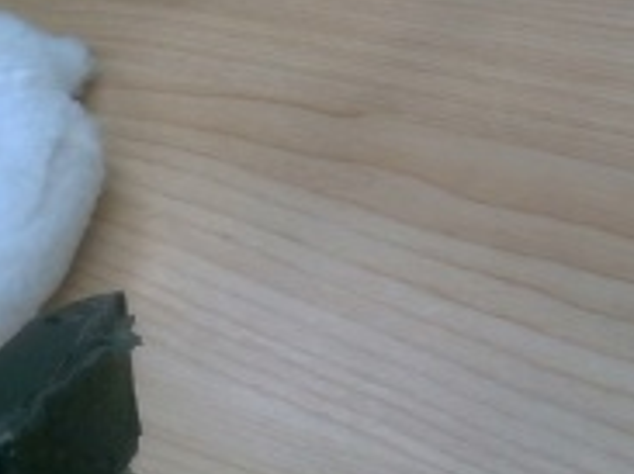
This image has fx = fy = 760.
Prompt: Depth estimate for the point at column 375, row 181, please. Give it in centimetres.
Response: About 19.9 cm from the camera.

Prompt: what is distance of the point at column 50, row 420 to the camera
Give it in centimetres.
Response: Looks like 7.1 cm.

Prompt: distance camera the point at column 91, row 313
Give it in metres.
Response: Roughly 0.091 m.

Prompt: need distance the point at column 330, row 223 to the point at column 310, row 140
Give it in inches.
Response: ~1.2 in

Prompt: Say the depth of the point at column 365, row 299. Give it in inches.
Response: 7.1 in.

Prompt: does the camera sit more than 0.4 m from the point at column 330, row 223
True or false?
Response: false

